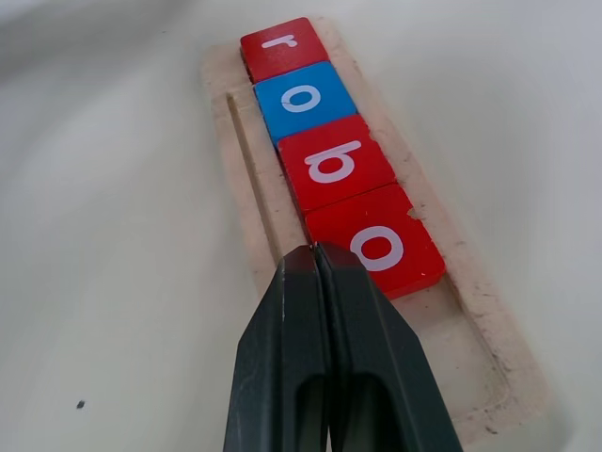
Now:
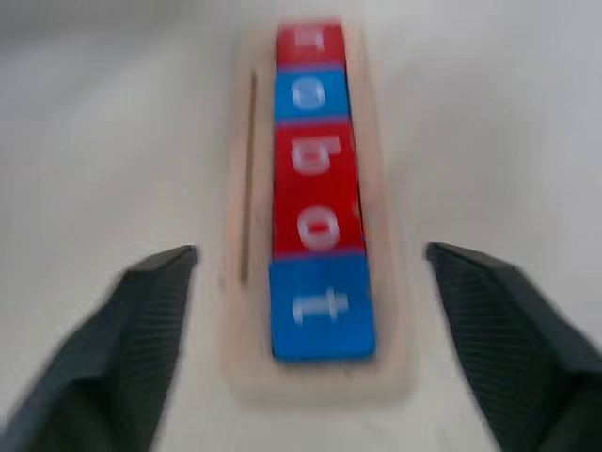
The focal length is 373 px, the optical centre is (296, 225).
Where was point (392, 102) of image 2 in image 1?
[395, 81]
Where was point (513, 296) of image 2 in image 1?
on the gripper
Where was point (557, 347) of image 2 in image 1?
on the gripper
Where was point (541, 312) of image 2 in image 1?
on the gripper
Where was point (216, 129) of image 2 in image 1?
[201, 141]
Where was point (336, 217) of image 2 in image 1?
moved
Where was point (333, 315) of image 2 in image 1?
moved
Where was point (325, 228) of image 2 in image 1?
moved
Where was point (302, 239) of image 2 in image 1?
moved
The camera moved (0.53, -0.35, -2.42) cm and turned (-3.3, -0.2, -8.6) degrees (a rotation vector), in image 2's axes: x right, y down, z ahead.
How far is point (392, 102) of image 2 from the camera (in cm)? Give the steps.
Match in image 1: (395, 81)
Lens distortion: small
Without the rotation = (395, 81) rotated by (3.3, 0.2, 8.6) degrees = (421, 73)
Parallax in x = 421 - 392 = 29 px
Pixels from centre = 421 - 296 = 125 px
Depth = (focal length × move right - pixels from centre × move ahead) / parallax = (373 × 0.53 - 125 × (-2.42)) / 29 = (197.69 - (-302.5)) / 29 = 500.19 / 29 = 17.2 cm
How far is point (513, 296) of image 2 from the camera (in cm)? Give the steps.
Match in image 1: it moves with the camera, so can't triangulate
Estimated depth ≈ 6.7 cm
